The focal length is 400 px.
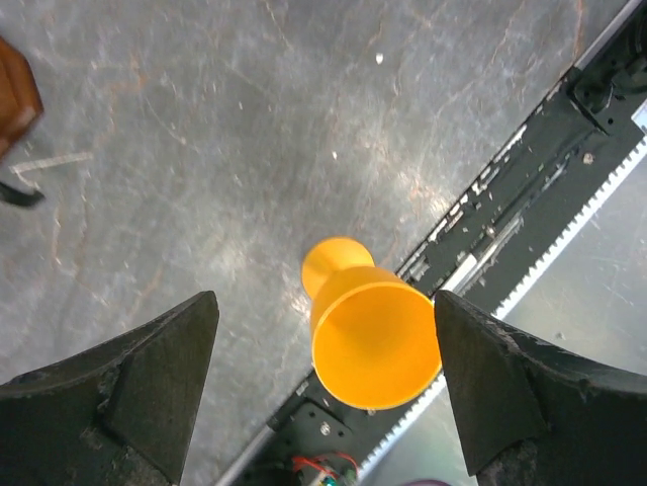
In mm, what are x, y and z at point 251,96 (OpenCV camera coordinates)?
(-72, -132, 358)

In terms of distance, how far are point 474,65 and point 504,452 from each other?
0.38 m

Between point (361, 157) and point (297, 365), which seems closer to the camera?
point (361, 157)

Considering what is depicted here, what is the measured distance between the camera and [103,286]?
14.58 inches

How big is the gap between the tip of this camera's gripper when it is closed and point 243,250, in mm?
248

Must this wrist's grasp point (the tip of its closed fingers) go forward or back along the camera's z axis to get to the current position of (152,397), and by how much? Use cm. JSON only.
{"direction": "back", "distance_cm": 5.7}

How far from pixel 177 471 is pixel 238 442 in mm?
353

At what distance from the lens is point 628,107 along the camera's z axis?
15.74 inches

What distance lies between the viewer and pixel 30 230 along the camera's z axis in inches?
13.86

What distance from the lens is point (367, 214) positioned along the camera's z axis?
39.4 centimetres

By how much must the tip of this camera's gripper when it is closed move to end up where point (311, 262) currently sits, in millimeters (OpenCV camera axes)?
(-15, 1, 242)

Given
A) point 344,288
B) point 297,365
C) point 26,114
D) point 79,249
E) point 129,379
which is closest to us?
point 129,379

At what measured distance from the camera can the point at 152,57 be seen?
1.117 ft

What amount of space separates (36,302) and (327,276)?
273 millimetres

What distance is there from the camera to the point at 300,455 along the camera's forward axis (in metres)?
0.43

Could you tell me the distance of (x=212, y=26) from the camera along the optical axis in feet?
1.12

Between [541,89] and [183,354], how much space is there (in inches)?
16.74

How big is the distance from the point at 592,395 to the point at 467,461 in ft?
0.22

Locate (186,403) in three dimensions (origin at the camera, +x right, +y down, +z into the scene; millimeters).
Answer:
(-41, 47, 113)

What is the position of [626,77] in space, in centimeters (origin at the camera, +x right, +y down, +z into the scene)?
(29.4, -16.3, 38.7)

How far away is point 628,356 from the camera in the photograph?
1.513 ft

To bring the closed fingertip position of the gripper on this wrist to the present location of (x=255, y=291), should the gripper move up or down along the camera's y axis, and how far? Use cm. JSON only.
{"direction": "down", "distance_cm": 2.9}

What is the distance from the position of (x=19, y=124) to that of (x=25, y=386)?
357mm

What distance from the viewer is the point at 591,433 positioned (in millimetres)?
59

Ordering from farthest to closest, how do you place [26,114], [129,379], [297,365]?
[297,365]
[26,114]
[129,379]

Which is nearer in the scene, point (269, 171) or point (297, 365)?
point (269, 171)

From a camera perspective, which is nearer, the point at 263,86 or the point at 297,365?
the point at 263,86
